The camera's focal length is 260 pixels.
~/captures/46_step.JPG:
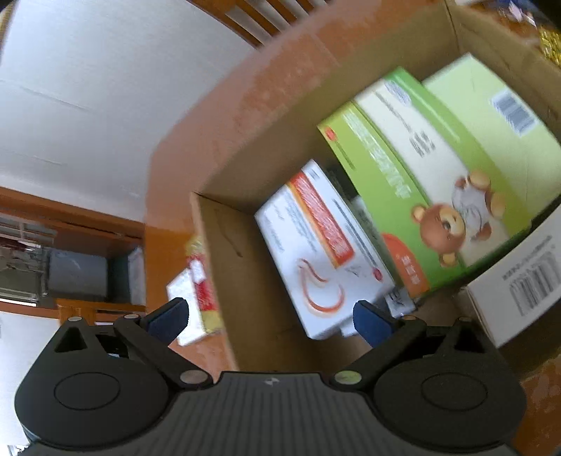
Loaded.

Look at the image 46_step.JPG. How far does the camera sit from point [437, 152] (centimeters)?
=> 13.7 centimetres.
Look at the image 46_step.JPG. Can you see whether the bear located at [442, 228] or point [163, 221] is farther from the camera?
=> Point [163, 221].
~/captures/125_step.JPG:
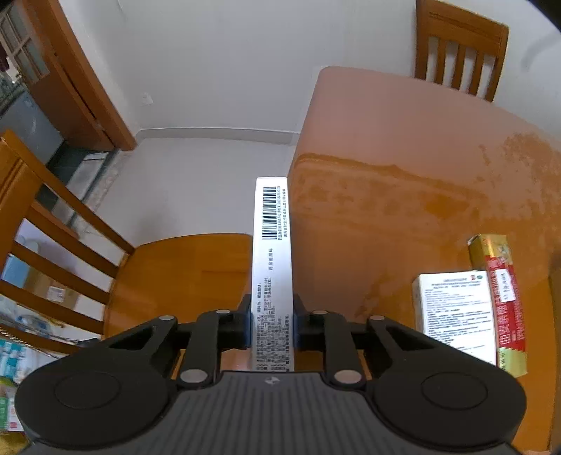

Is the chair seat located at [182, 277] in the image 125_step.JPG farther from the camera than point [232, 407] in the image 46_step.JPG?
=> Yes.
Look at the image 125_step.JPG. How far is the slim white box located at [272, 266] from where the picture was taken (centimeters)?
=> 12.4 centimetres.
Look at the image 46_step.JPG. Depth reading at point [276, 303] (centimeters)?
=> 23.1 centimetres.
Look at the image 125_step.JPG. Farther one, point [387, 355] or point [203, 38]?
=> Point [203, 38].
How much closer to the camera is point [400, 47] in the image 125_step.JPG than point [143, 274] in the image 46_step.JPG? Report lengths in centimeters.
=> 134.1 centimetres.
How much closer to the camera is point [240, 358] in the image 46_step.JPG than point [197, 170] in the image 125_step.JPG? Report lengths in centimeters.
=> 113.6 centimetres.
